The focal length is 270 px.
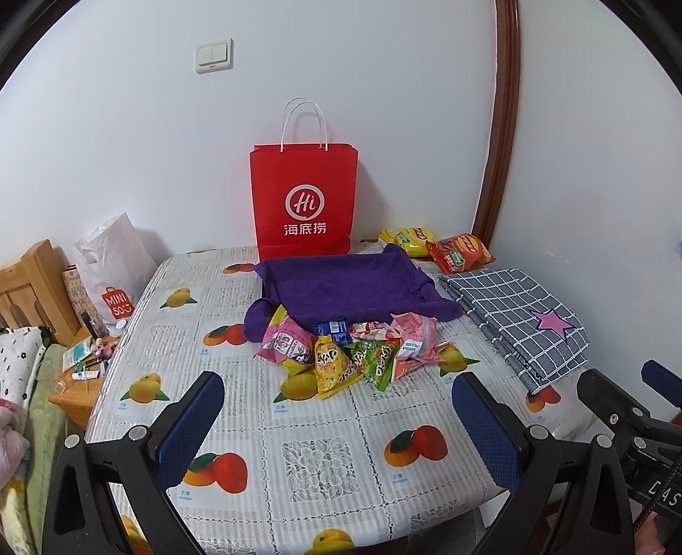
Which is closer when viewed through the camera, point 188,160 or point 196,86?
point 196,86

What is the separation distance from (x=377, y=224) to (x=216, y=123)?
524 mm

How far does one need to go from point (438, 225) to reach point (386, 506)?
79.2 cm

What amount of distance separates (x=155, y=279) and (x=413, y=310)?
0.60 metres

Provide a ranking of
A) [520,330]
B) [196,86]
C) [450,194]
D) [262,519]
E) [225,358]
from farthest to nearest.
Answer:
1. [450,194]
2. [196,86]
3. [520,330]
4. [225,358]
5. [262,519]

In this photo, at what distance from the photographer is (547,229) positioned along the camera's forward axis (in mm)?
582

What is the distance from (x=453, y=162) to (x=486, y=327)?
0.52 meters

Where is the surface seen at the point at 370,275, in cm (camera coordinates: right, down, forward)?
(6.6, -0.4, 61.2)

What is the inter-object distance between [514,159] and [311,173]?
2.032ft

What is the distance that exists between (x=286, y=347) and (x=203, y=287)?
31.2 centimetres

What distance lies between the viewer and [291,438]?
0.932 ft

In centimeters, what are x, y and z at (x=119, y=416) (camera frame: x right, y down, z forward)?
(-31.8, 19.1, 25.5)

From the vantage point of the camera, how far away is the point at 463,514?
0.689 feet

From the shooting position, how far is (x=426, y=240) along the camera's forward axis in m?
0.72

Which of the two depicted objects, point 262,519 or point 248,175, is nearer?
point 262,519

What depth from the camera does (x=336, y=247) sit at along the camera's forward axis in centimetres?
66.9

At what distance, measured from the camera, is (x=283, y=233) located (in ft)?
2.02

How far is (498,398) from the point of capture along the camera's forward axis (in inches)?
13.15

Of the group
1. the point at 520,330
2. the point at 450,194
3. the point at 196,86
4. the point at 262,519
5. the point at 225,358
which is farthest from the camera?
the point at 450,194

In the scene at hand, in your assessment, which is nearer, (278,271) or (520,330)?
(520,330)

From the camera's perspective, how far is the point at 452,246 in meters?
0.66

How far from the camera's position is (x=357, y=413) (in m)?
0.32

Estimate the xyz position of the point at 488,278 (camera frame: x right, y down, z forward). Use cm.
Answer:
(35.5, -0.3, 59.5)
